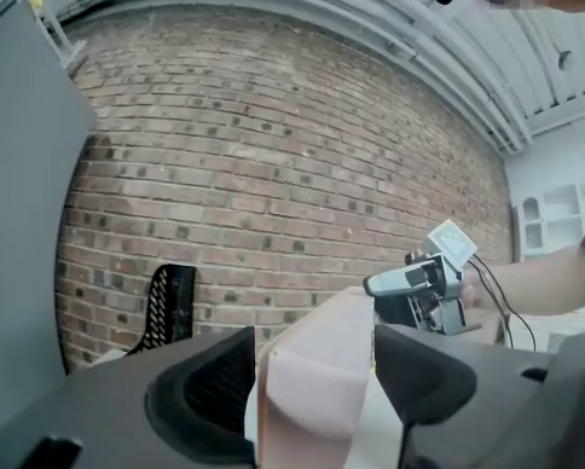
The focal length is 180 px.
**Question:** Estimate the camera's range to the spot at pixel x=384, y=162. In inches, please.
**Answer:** 28.8 in

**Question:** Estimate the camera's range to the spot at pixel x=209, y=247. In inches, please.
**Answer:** 21.0 in

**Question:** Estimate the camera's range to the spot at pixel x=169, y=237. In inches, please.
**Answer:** 19.9 in

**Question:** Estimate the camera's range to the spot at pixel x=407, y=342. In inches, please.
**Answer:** 2.3 in

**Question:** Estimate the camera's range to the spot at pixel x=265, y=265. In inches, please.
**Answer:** 22.3 in

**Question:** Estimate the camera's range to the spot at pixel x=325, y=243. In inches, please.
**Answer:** 24.5 in

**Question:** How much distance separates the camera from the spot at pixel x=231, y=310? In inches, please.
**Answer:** 20.7 in

